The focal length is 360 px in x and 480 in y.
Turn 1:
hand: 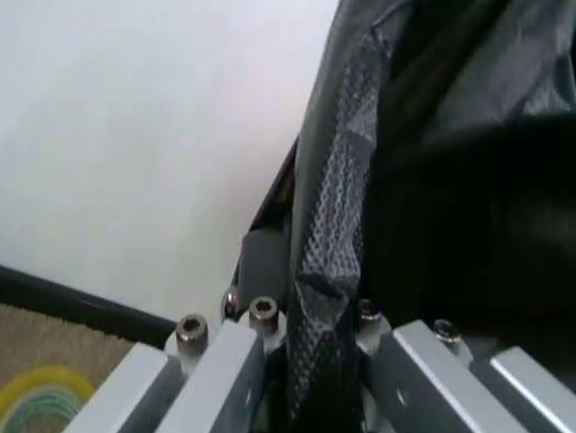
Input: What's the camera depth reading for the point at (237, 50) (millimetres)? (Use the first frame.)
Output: 308
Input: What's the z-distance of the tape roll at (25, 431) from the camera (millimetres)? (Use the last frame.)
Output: 366
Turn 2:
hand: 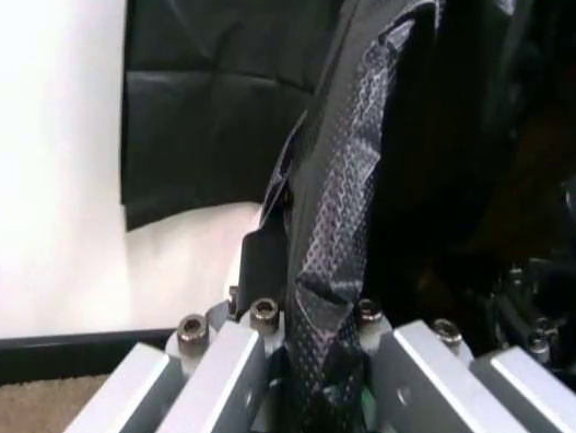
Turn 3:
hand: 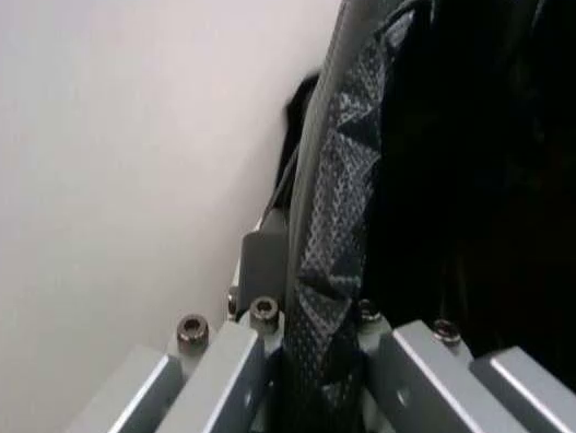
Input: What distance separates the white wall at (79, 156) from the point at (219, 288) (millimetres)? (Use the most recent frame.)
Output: 163
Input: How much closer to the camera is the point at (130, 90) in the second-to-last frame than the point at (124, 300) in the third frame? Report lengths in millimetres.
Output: 48
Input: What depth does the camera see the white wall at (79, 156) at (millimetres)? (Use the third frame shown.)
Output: 286
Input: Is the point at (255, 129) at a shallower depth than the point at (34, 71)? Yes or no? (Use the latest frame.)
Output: no
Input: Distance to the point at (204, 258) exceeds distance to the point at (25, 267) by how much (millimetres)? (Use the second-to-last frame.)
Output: 89
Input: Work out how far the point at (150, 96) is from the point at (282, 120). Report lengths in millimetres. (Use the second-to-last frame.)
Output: 137
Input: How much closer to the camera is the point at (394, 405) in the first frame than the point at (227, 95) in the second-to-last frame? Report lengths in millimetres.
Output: 252
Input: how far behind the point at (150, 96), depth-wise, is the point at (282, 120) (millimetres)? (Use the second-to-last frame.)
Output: 80
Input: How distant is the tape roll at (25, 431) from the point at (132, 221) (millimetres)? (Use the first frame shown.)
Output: 211
